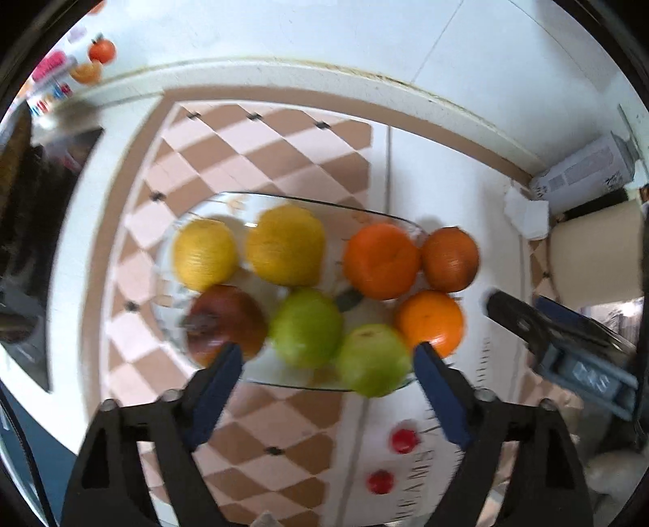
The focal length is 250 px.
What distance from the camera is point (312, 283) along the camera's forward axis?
0.196 m

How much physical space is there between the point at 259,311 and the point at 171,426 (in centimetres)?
12.0

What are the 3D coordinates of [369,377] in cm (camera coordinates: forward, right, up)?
(16.2, 3.0, -7.1)

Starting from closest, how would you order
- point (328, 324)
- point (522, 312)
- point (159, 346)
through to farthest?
point (522, 312), point (328, 324), point (159, 346)

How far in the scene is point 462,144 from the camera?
29.2 cm

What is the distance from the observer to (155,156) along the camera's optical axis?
22.2 centimetres

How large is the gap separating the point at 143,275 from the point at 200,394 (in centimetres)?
19.8

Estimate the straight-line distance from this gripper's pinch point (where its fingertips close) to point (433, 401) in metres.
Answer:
0.065

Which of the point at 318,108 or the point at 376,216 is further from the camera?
the point at 318,108

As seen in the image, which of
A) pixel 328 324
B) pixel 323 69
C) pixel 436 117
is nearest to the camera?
pixel 328 324

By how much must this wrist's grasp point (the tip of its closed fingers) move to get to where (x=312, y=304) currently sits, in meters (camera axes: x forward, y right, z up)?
(0.045, -0.010, 0.014)

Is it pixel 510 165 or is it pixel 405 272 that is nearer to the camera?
pixel 405 272

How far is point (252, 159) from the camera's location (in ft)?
0.784

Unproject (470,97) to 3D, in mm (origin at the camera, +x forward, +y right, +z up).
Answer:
(228, 193, 238)

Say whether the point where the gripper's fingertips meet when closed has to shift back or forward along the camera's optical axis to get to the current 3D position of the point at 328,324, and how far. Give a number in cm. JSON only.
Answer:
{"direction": "forward", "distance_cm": 4.3}

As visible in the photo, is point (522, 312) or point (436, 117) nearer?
point (522, 312)

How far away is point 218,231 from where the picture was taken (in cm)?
17.0

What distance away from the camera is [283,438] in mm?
204

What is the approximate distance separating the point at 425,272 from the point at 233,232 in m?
0.172

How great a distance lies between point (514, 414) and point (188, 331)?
182mm

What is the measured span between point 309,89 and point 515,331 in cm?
34.1

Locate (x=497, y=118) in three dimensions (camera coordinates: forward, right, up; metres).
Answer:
(0.244, 0.248, 0.228)

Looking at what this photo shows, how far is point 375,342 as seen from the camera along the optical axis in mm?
164

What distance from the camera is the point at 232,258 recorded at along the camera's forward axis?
178mm

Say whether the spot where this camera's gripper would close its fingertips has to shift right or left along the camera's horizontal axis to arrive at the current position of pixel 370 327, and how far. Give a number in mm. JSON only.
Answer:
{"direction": "right", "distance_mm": 31}

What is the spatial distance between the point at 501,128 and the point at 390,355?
1.208ft

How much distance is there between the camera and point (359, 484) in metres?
0.205
